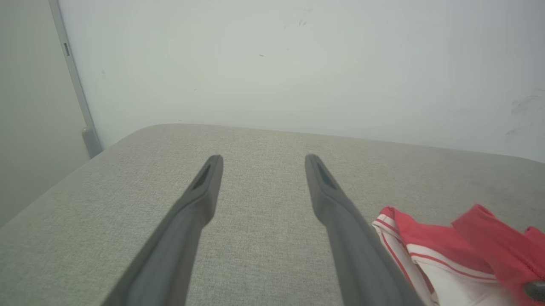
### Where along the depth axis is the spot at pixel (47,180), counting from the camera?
Approx. 616 mm.

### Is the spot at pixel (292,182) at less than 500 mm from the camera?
Yes.

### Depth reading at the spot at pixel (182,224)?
Approx. 68 mm.

